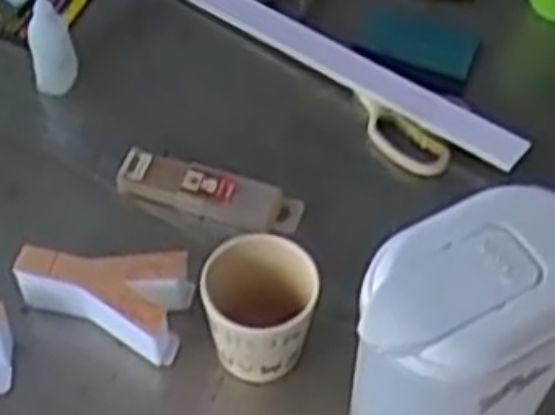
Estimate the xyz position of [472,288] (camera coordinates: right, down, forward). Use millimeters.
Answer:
(104, 43, 554)

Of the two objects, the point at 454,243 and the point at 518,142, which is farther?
the point at 518,142

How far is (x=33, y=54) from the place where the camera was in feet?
2.937

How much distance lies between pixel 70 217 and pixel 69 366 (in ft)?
0.477

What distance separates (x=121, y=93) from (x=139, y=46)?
0.043 m

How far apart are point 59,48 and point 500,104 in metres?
0.388

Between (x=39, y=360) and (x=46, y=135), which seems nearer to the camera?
(x=39, y=360)

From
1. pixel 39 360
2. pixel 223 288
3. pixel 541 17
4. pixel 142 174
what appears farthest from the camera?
pixel 541 17

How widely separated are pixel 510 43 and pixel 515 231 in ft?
1.332

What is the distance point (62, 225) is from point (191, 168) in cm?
11.8

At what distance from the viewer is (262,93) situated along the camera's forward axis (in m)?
0.900

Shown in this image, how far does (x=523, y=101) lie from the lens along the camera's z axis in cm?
95.0

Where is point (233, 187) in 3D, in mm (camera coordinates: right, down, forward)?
(-34, -14, 814)

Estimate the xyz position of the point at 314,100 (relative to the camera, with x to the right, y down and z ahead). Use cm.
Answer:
(3.2, -9.1, 91.0)

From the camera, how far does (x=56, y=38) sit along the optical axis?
0.876 meters

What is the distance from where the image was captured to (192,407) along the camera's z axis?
0.726 m

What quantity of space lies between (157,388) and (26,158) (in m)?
0.247

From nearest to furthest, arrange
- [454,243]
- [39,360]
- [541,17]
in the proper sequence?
[454,243], [39,360], [541,17]

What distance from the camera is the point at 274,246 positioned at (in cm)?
69.7

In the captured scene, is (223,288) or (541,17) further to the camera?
(541,17)

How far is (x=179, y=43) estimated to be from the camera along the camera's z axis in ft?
3.010

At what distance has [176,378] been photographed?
74.7 centimetres

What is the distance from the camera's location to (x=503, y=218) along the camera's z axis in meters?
0.576
